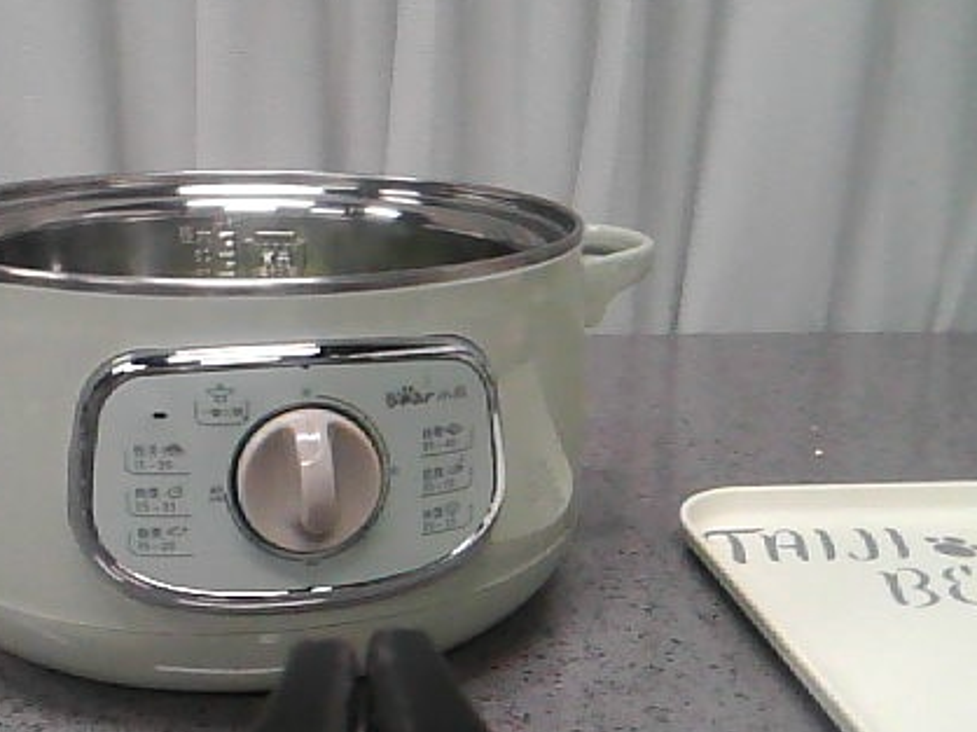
(1) If every pixel's y were replaced by height minus y, which side would the pot @ (220, 417) land on, left or right?
Solution: left
(2) If the two vertical halves of the frame changed places, would the cream-white tray @ (947, 616) be found to the right of the centre line?
Solution: no
